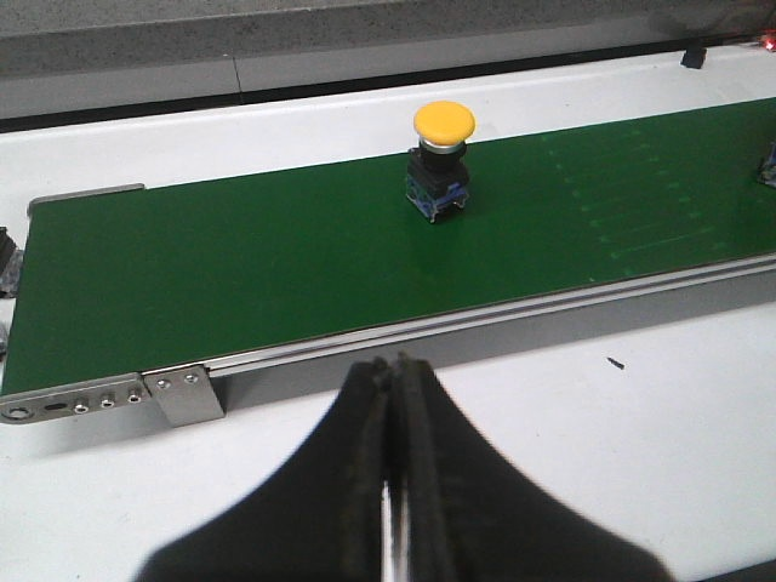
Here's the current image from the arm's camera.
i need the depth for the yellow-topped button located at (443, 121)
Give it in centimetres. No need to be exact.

36 centimetres

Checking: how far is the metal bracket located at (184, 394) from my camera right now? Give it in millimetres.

358 millimetres

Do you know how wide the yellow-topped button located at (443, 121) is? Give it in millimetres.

36 millimetres

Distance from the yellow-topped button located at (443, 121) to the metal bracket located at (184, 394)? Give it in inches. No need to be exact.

9 inches

